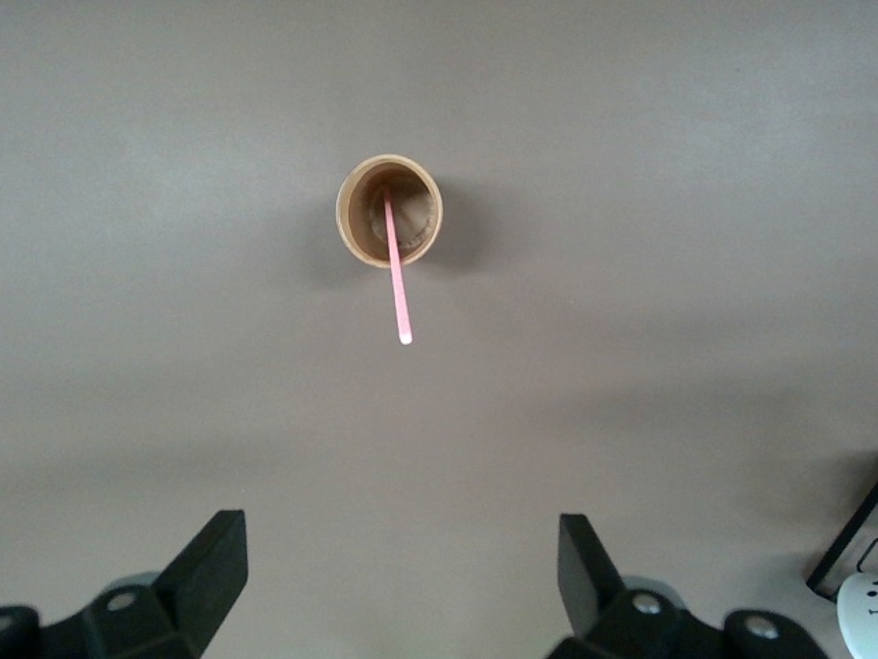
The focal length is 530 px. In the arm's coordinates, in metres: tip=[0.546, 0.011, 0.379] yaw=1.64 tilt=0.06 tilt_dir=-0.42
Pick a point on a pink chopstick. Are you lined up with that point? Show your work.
Pink chopstick: at (395, 275)
Going straight down, the gripper lands at: (438, 327)
Gap right in the picture ≈ -0.026 m
Gap up in the picture ≈ 0.063 m
Picture right, in the arm's axes = (cos(yaw), sin(yaw)) = (cos(1.64), sin(1.64)) = (-0.069, 0.998)
Picture up, in the arm's axes = (-sin(yaw), cos(yaw)) = (-0.998, -0.069)
Move = gap right × picture right + gap up × picture up = -0.026 × (-0.069, 0.998) + 0.063 × (-0.998, -0.069) = (-0.061, -0.030) m
New position = tip + move = (0.546, 0.011) + (-0.061, -0.030) = (0.485, -0.019) m
Length of the move = √((-0.061)² + (-0.030)²) = 0.068 m
Lined up (within 0.02 m)? 0.068 ≥ 0.02, so no
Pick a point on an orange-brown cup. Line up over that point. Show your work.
Orange-brown cup: at (413, 220)
Going straight down, the gripper lands at: (438, 327)
Gap right in the picture ≈ -0.022 m
Gap up in the picture ≈ 0.107 m
Picture right, in the arm's axes = (cos(yaw), sin(yaw)) = (cos(1.64), sin(1.64)) = (-0.069, 0.998)
Picture up, in the arm's axes = (-sin(yaw), cos(yaw)) = (-0.998, -0.069)
Move = gap right × picture right + gap up × picture up = -0.022 × (-0.069, 0.998) + 0.107 × (-0.998, -0.069) = (-0.105, -0.029) m
New position = tip + move = (0.546, 0.011) + (-0.105, -0.029) = (0.441, -0.018) m
Length of the move = √((-0.105)² + (-0.029)²) = 0.109 m
Lined up before the move (within 0.02 m)? 0.109 ≥ 0.02, so no
